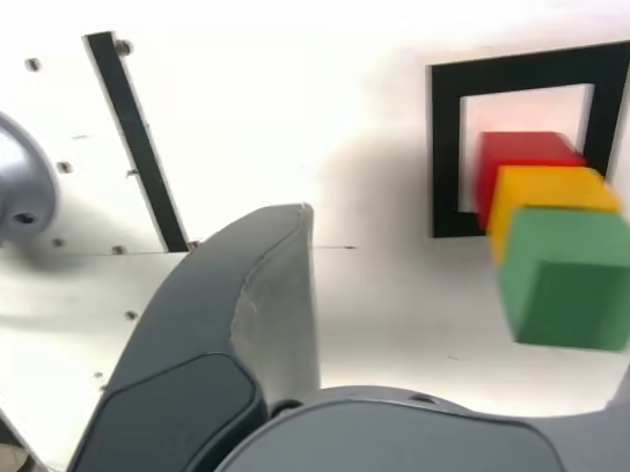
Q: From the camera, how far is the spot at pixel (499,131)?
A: 25.1 centimeters
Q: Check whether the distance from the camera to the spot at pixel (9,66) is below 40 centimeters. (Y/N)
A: Y
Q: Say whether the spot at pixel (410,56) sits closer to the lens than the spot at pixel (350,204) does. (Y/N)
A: Y
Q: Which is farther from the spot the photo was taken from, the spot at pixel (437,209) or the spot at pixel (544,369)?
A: the spot at pixel (544,369)
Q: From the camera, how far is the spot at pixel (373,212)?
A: 28.9 centimeters
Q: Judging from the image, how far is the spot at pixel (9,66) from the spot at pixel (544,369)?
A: 41.9 centimeters
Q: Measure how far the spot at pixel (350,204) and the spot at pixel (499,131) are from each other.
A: 9.5 centimeters
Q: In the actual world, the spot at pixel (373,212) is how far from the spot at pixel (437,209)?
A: 3.9 centimeters
